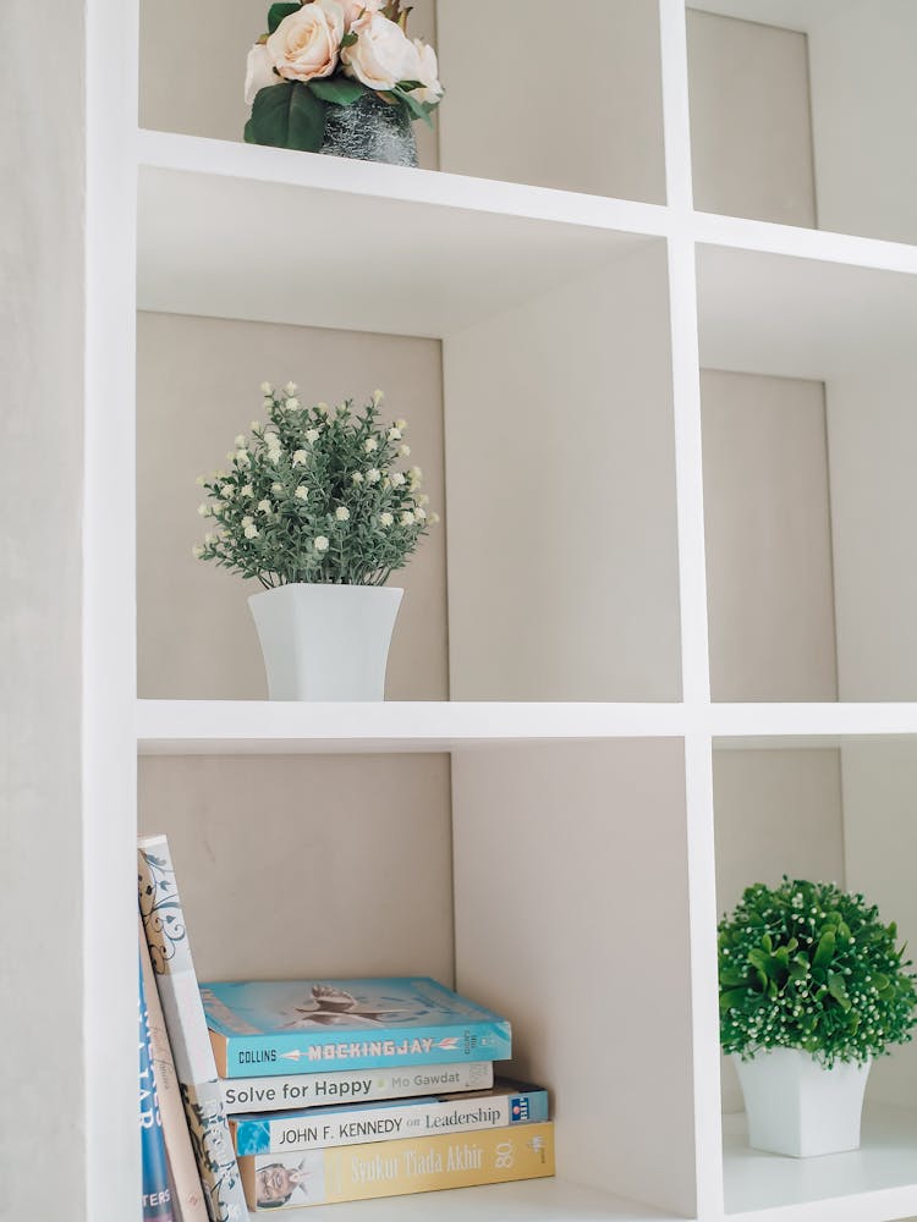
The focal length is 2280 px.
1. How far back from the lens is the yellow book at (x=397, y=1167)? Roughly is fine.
About 5 ft.
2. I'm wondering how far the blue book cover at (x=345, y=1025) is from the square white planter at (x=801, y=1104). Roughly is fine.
About 1 ft.
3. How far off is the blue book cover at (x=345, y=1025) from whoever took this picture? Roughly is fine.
About 5 ft.
